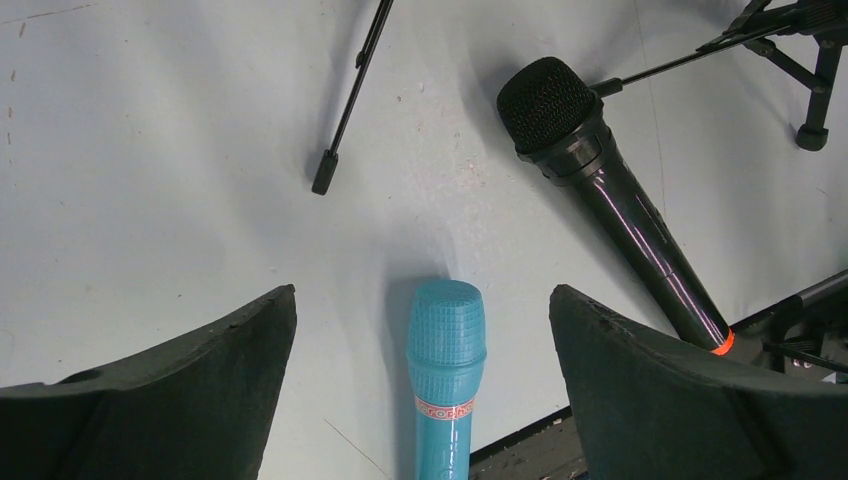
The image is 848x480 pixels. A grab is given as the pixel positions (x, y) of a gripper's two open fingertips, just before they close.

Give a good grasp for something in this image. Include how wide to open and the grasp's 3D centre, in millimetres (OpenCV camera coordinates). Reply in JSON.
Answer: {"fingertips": [[579, 261], [651, 185]], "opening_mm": 68, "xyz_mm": [120, -11, 273]}

